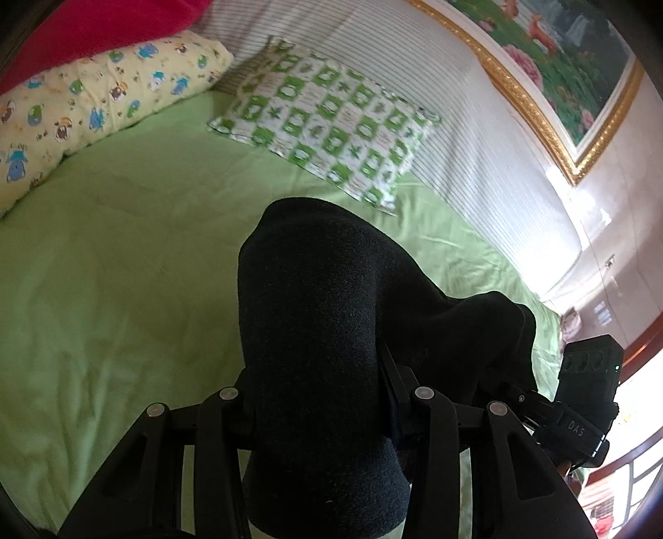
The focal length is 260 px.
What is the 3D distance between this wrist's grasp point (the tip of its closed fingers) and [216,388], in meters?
0.101

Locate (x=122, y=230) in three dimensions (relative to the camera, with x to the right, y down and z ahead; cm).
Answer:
(-19.3, -4.6, 18.3)

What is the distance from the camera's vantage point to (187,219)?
0.233m

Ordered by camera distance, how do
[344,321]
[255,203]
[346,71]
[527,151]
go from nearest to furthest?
[344,321] → [255,203] → [346,71] → [527,151]

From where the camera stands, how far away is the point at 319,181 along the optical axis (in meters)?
0.392

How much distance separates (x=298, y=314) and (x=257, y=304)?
0.067ft

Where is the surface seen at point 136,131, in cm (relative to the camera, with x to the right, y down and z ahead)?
(-27.6, -21.5, 24.9)

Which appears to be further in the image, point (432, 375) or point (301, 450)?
point (432, 375)

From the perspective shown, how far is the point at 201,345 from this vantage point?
179mm

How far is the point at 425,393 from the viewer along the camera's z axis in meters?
0.078

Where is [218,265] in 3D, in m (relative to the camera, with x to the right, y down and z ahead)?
(-0.101, -0.012, 0.226)

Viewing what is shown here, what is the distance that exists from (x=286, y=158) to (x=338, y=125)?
10.0 centimetres

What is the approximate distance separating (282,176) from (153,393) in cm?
32.2

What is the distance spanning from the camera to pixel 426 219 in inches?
19.08

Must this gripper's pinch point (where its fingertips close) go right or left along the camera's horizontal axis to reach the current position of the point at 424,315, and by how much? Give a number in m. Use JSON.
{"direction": "right", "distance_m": 0.057}

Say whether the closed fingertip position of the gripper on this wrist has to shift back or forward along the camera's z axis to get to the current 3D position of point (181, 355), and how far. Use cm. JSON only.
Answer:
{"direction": "forward", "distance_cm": 3.4}

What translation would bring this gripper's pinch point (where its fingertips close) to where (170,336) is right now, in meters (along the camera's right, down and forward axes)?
(-0.120, 0.010, 0.037)

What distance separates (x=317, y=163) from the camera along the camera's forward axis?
38.8 centimetres

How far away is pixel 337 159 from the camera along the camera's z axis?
0.382 m

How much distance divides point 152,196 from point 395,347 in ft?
0.899

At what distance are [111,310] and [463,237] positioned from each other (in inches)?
24.97

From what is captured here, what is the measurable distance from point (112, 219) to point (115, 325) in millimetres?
113

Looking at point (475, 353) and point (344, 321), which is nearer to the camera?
point (344, 321)

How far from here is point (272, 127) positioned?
1.132 feet

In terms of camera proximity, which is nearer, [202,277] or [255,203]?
[202,277]

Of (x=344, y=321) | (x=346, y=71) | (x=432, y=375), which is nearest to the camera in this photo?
(x=344, y=321)

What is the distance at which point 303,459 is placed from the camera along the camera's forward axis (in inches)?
2.49
